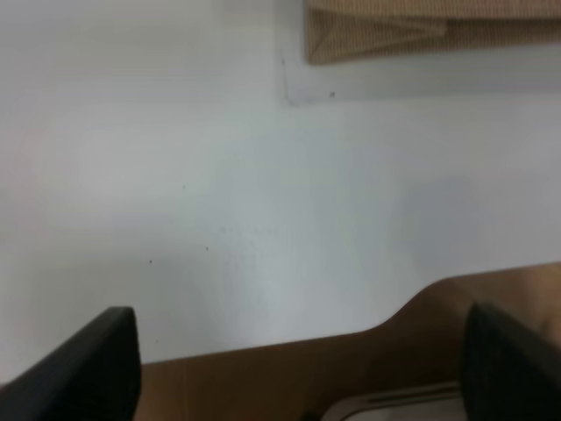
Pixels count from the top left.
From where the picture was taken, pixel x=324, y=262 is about 31.2 cm away.
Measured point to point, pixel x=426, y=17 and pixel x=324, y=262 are 14.7 cm apart.
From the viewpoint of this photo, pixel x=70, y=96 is 32.4 cm away.
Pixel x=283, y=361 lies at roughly 31.1 cm from the camera.
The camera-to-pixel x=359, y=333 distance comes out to 31.3 cm.
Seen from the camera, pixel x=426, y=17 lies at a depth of 29.1 cm.
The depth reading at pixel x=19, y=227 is 31.0 cm.
